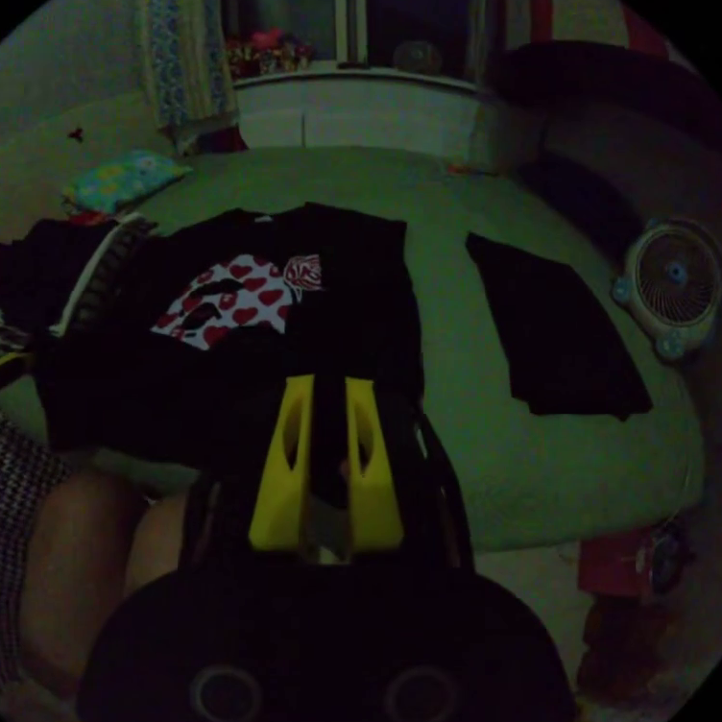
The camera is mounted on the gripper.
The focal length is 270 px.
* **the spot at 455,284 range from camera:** 18 in
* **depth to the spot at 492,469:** 11 in
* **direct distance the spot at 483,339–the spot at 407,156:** 53 in
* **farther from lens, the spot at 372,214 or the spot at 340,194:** The spot at 340,194
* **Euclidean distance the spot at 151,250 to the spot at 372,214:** 22 in
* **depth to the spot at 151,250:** 20 in
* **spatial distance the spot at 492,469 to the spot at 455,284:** 12 in
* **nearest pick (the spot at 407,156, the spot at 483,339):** The spot at 483,339
